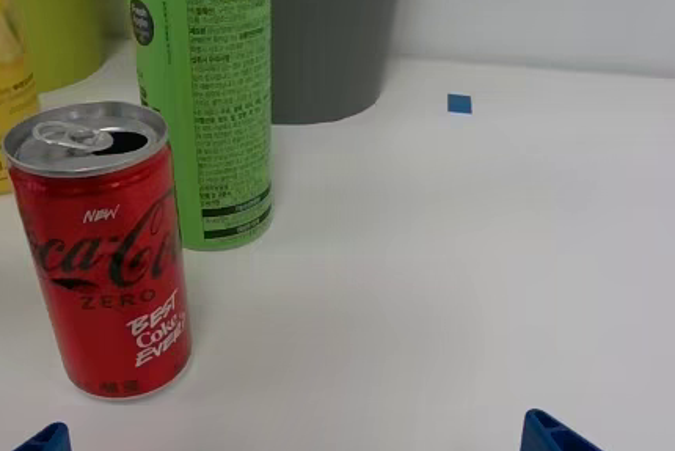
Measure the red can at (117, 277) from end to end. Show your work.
Actual span: about 11.0 cm
Edge pixels: (77, 106), (145, 394)
Apparent span = sqrt((145 - 77)^2 + (394 - 106)^2) = 296 px
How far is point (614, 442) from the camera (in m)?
0.23
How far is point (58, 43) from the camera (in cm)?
48.8
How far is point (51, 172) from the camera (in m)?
0.18
